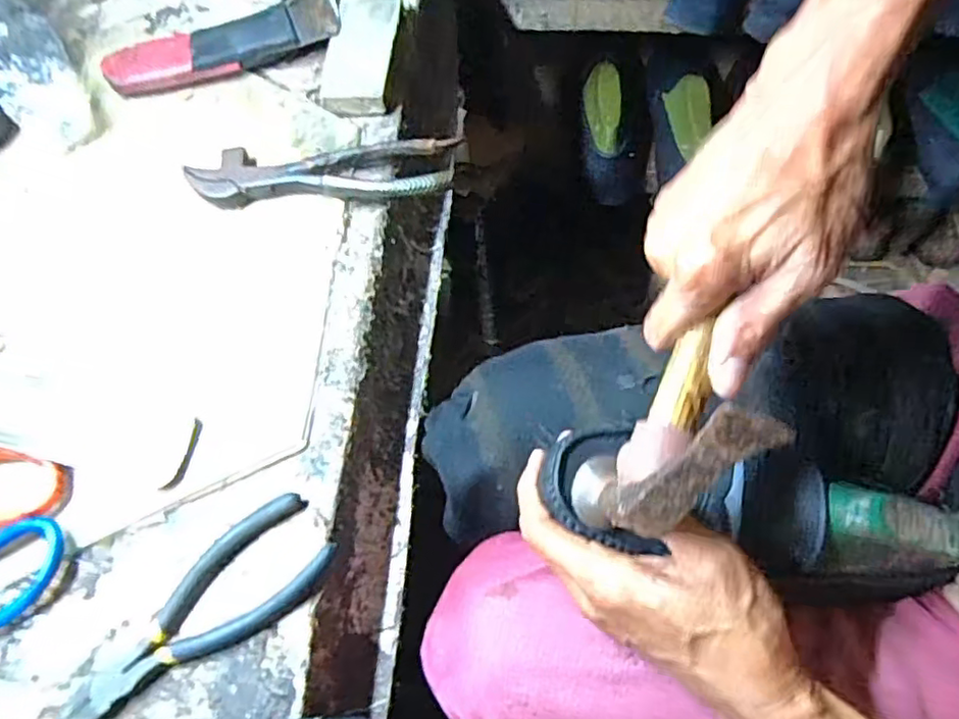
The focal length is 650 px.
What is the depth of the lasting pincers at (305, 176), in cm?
45.3
